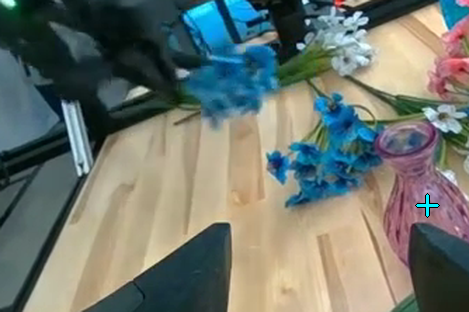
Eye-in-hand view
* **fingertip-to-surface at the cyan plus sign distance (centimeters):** 19
